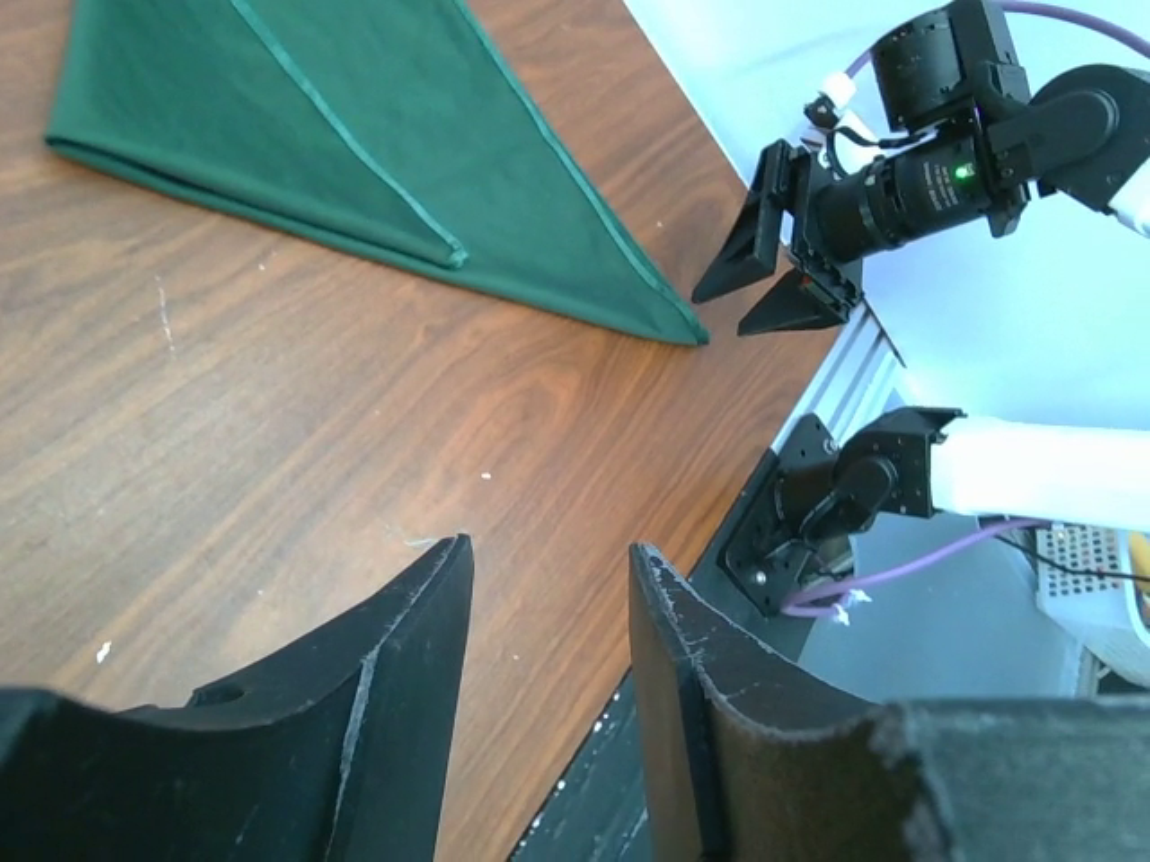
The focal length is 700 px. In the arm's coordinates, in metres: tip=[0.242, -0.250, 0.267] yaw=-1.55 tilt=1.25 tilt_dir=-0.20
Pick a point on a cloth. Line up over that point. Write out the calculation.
Cloth: at (365, 126)
Where the gripper would land: (275, 626)
Gap right in the picture ~ 0.009 m
Gap up in the picture ~ 0.312 m
Picture right, in the arm's axes = (cos(yaw), sin(yaw)) = (cos(-1.55), sin(-1.55)) = (0.021, -1.000)
Picture up, in the arm's axes = (-sin(yaw), cos(yaw)) = (1.000, 0.021)
Move = gap right * picture right + gap up * picture up = 0.009 * (0.021, -1.000) + 0.312 * (1.000, 0.021) = (0.312, -0.002) m
New position = tip + move = (0.242, -0.250) + (0.312, -0.002) = (0.554, -0.252) m
Distance to move = sqrt(0.312**2 + (-0.002)**2) = 0.312 m
Lined up already (within 0.02 m)? 0.312 >= 0.02, so no
